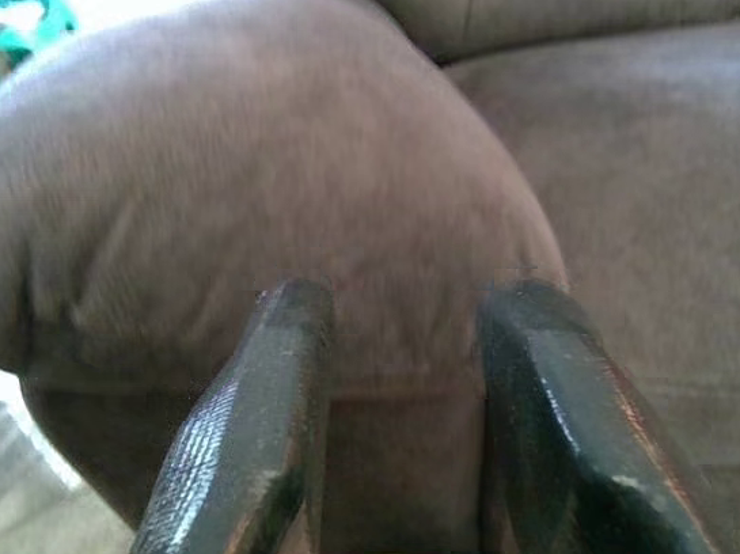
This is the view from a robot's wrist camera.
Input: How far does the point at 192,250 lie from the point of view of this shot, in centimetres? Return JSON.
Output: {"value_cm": 17.1}
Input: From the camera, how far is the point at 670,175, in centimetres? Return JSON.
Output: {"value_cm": 35.2}
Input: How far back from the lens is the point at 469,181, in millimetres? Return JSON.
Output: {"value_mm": 211}
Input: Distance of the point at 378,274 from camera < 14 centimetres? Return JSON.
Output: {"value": false}
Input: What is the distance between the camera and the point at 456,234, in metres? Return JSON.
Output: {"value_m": 0.196}
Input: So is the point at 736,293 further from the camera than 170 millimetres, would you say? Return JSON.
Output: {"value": true}
